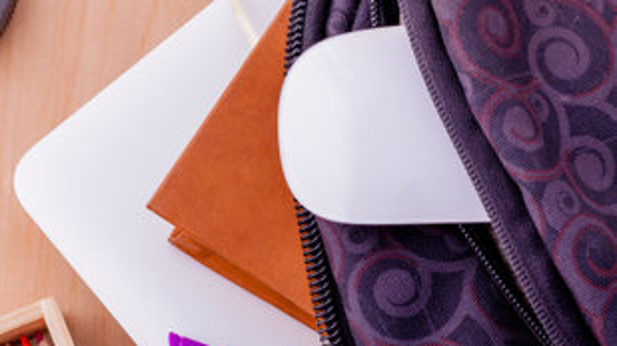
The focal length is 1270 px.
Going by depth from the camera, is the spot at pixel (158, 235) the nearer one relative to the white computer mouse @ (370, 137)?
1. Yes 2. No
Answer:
2
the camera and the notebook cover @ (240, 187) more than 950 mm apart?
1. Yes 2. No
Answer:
2
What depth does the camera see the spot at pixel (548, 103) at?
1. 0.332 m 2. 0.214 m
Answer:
1
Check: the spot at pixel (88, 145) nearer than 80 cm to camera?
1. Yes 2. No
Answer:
1
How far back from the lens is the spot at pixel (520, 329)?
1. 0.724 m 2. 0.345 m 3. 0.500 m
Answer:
2
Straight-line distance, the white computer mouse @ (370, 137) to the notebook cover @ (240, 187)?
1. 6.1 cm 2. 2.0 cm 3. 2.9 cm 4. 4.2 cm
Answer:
1
